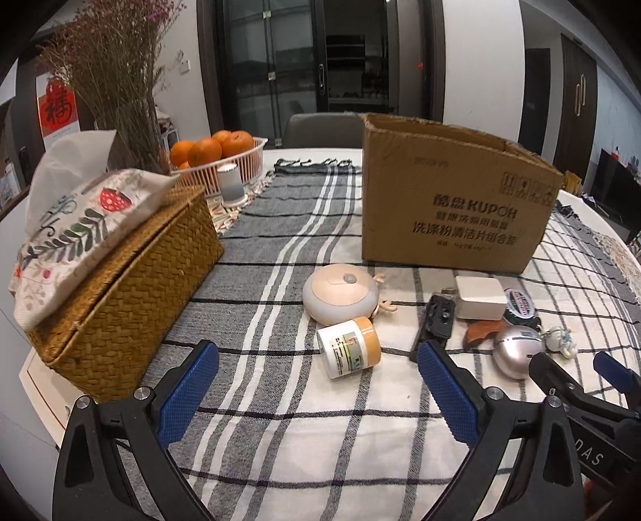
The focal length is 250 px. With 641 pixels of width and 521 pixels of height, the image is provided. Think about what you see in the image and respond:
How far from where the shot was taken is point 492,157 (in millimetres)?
164

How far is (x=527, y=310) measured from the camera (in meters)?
0.188

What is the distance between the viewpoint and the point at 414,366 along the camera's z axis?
0.604 ft

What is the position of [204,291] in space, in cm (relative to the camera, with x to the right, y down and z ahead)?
(-13.0, 2.2, 26.1)

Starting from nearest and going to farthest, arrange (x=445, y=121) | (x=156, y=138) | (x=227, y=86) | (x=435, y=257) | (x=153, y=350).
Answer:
(x=153, y=350) < (x=435, y=257) < (x=156, y=138) < (x=445, y=121) < (x=227, y=86)

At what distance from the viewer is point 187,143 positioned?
0.483 meters

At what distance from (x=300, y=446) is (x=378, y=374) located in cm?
8.4

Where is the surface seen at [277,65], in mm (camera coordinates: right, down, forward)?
(-263, -1356, 1172)

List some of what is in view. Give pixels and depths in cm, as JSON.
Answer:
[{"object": "pill jar", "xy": [349, 347], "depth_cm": 16.4}, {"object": "open cardboard box", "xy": [456, 200], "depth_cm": 20.4}, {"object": "round pink-and-grey case", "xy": [341, 298], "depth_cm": 20.7}]

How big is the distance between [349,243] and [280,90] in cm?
156.6

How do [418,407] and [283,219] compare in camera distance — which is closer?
[418,407]

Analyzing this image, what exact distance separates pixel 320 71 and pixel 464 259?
1.564m

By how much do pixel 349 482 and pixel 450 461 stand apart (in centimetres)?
7.4

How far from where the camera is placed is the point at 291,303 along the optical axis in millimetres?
245

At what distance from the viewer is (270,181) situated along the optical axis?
498 millimetres

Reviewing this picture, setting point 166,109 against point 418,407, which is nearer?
point 418,407

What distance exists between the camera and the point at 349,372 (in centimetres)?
17.2

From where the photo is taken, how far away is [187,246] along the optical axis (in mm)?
237
